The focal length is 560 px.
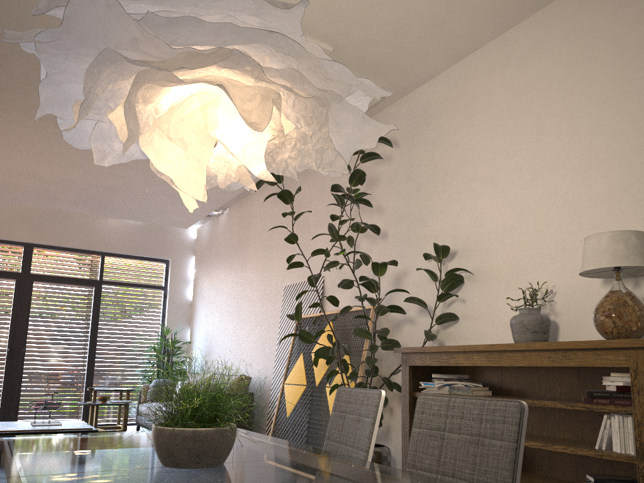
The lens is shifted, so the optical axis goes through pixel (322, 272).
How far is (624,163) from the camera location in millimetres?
3294

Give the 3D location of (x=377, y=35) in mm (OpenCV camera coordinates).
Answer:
(430, -1830, 4307)

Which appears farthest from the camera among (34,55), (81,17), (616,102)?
(34,55)

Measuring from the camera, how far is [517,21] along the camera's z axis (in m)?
4.09

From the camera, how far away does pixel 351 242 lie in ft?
15.5

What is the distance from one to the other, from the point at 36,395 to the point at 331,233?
6614mm

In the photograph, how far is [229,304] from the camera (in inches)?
337

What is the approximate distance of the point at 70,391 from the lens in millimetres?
9086

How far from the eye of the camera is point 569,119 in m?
3.65

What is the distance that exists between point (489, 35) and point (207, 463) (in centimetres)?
395

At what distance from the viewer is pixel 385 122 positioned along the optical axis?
18.0ft

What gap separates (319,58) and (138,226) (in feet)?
29.7

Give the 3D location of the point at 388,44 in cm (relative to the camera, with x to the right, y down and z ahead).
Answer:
(53, -181, 443)

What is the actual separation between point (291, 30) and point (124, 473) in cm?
121

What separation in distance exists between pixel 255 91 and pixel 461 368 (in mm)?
3207

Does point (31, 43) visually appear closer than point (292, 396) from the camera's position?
Yes

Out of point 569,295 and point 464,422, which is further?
point 569,295

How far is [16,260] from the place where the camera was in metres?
8.94

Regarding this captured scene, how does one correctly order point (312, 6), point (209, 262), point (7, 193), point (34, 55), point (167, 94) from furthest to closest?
point (209, 262), point (7, 193), point (34, 55), point (312, 6), point (167, 94)

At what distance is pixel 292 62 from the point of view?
157 cm

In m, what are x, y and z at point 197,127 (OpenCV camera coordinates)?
(-0.34, -0.40, 1.53)

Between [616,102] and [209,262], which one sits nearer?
[616,102]

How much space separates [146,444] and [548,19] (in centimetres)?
377
